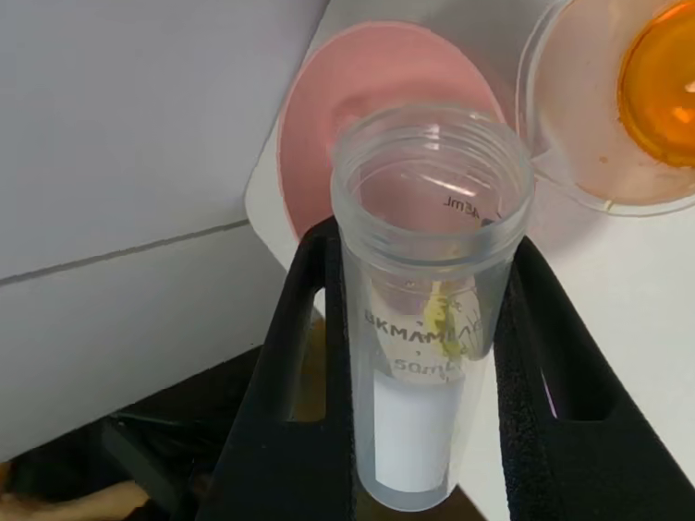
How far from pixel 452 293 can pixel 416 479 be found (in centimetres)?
6.0

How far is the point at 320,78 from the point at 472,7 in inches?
3.63

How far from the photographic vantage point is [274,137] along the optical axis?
452 mm

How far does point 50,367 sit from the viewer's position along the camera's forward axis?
0.52 metres

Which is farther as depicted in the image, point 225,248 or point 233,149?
point 225,248

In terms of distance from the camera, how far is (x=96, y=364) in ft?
1.91

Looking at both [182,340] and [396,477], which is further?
[182,340]

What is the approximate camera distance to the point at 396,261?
0.10 meters

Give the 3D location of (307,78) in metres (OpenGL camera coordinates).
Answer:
(-0.021, 0.097, -0.320)

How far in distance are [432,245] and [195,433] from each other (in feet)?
3.19

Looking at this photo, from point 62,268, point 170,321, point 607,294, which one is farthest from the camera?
point 170,321

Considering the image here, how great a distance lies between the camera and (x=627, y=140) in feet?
0.90

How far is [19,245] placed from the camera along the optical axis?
36.6cm

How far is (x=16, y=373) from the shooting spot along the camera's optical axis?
1.583ft

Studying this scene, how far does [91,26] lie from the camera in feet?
0.96

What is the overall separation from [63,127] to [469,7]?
230 millimetres

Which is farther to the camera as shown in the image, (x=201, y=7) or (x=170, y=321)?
(x=170, y=321)

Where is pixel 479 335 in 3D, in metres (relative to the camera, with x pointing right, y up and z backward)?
(0.025, -0.014, -0.113)

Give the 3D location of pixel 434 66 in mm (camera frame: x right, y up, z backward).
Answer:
(45, 99, -304)

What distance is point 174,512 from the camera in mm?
900

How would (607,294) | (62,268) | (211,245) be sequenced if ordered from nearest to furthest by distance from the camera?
(607,294) → (62,268) → (211,245)

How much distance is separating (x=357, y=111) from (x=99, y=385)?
17.87 inches

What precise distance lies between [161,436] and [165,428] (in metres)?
0.01
